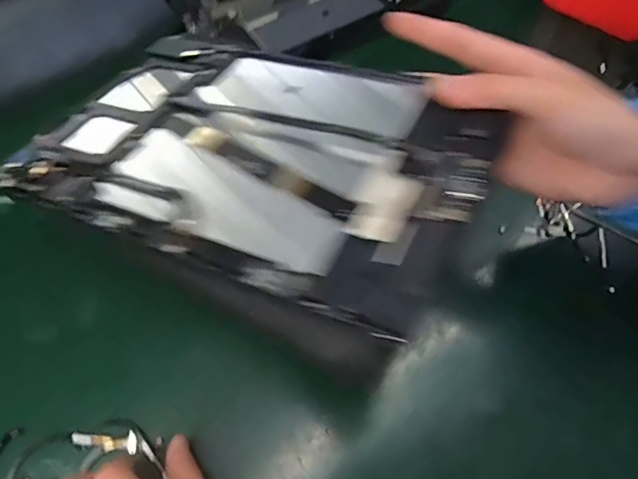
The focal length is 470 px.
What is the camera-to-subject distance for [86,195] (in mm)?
248

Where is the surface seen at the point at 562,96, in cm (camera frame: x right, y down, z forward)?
(11.7, -6.9, 21.3)

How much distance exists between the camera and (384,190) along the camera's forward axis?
0.705 ft

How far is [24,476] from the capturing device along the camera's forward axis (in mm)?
295

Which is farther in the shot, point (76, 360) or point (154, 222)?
point (76, 360)

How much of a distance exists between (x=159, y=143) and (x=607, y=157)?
23.4 cm

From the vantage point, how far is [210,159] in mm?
249

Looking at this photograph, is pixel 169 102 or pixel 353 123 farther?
pixel 169 102

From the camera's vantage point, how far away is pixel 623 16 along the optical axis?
41.2cm

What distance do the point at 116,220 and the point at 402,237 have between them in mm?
135

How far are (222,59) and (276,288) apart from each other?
0.594ft

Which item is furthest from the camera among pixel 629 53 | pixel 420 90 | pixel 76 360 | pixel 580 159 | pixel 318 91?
pixel 629 53

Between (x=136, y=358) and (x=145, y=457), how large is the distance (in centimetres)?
6.1

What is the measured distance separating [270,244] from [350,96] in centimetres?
11.1

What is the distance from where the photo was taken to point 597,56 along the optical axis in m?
0.436

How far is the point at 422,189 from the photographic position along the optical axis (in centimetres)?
20.7

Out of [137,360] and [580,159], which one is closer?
[580,159]

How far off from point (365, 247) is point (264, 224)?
4.8 centimetres

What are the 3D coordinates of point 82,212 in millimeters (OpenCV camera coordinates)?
(-114, -14, 241)

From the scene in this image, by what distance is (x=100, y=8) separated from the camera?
0.890 meters

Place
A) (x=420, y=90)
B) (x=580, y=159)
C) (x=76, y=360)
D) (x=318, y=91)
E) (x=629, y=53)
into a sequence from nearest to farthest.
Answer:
(x=580, y=159) < (x=420, y=90) < (x=318, y=91) < (x=76, y=360) < (x=629, y=53)

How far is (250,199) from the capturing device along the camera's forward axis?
22.6 centimetres

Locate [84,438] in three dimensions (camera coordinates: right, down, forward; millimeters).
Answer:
(-136, 115, 301)
